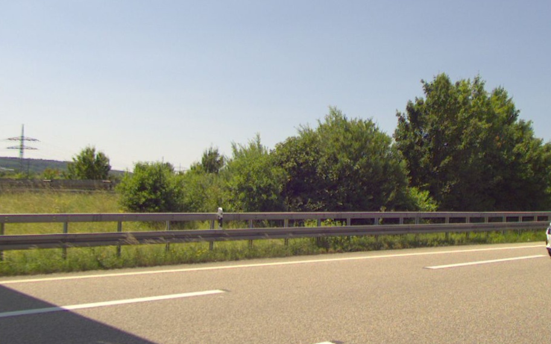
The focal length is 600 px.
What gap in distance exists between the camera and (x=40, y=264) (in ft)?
41.1

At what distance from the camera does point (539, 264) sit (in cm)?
1465

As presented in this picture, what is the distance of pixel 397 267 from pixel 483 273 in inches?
75.6

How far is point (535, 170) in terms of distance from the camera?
29.9 m

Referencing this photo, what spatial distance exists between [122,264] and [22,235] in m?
2.23

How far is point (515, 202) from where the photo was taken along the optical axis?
31.8 m

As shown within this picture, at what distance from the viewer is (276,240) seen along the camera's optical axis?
726 inches

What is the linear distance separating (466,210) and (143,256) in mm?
18487

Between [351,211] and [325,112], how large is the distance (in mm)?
4215

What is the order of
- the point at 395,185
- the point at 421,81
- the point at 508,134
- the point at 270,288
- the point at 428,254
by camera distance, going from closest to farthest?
the point at 270,288 < the point at 428,254 < the point at 395,185 < the point at 421,81 < the point at 508,134

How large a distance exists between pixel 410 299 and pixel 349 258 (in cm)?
696

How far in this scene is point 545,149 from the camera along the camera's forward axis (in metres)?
30.7

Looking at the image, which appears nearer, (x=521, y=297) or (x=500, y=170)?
(x=521, y=297)

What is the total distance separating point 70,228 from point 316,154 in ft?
32.6

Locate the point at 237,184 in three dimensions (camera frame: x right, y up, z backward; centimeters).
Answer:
(-129, -41, -2075)

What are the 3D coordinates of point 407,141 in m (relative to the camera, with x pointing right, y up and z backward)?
(6.23, 1.38, -28.23)

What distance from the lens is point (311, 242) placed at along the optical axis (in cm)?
1804

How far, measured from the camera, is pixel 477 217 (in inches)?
1101

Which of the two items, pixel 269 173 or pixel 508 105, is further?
pixel 508 105

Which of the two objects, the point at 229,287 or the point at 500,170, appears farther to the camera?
the point at 500,170

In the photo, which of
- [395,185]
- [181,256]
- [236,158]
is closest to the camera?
[181,256]

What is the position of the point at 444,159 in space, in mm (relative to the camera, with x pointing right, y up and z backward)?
(7720, 514, -27170)

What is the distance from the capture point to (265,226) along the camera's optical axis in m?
20.6
